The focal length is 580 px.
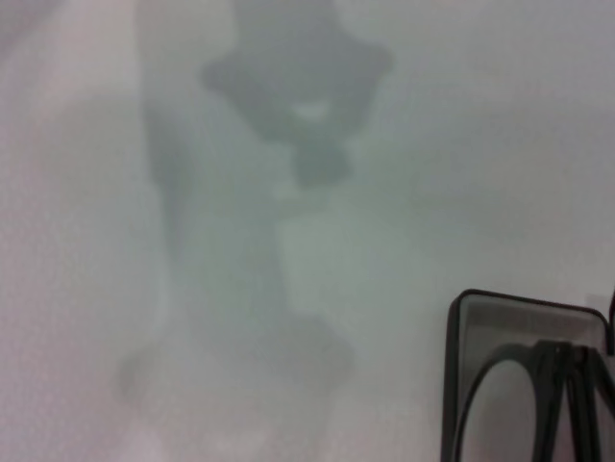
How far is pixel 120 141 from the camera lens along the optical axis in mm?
285

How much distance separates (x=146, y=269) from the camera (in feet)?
0.872

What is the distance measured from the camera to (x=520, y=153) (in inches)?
11.84

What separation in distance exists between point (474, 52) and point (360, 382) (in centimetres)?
18.7

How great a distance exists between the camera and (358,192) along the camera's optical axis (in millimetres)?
287

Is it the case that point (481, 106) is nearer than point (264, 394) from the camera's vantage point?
No

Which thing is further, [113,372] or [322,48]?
[322,48]

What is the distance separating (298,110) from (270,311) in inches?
4.13

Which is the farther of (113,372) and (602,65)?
(602,65)

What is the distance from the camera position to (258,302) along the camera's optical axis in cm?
26.6

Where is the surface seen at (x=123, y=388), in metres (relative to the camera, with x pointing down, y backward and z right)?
(0.066, -0.248, -0.081)

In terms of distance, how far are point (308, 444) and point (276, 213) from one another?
105 millimetres

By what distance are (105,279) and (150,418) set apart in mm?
64

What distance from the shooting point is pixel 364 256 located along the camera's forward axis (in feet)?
0.908

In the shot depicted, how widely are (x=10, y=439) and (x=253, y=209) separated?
0.140 meters

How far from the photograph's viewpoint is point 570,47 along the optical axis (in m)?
0.325

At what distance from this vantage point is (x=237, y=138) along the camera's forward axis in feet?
0.955

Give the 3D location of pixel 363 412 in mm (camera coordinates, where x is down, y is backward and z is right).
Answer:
(78, -253, 21)

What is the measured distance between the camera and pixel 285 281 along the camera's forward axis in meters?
0.270

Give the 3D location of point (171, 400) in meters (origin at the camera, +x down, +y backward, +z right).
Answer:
(0.071, -0.248, -0.060)

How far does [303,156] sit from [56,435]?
16.5 cm
